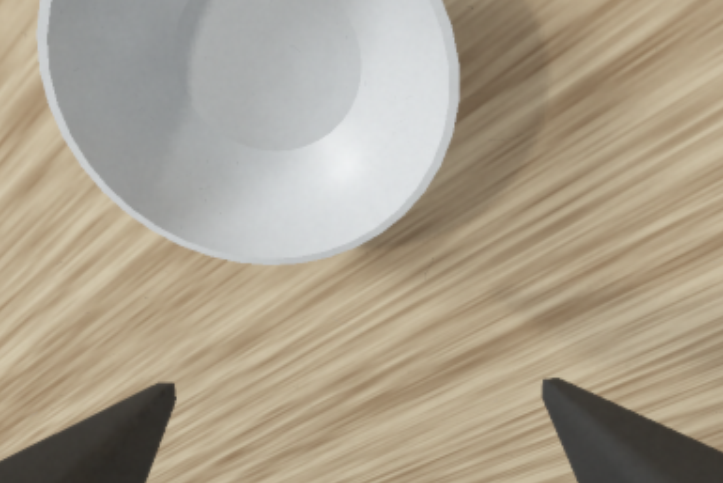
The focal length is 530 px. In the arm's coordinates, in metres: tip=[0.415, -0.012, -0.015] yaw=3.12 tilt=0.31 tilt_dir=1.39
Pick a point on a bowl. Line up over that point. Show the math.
Bowl: pixel (248, 59)
Going straight down, the gripper lands at: (363, 223)
Error right in the picture: about -0.042 m
Error up in the picture: about 0.051 m
Picture right, in the arm's axes = (cos(yaw), sin(yaw)) = (cos(3.12), sin(3.12)) = (-1.000, 0.022)
Picture up, in the arm's axes = (-sin(yaw), cos(yaw)) = (-0.022, -1.000)
Move = error right * picture right + error up * picture up = -0.042 * (-1.000, 0.022) + 0.051 * (-0.022, -1.000) = (0.041, -0.052) m
Goal = tip + move = (0.415, -0.012) + (0.041, -0.052) = (0.456, -0.064) m
Distance to move = sqrt(0.041^2 + (-0.052)^2) = 0.066 m
Lined up before moving (within 0.02 m)? 0.066 >= 0.02, so no
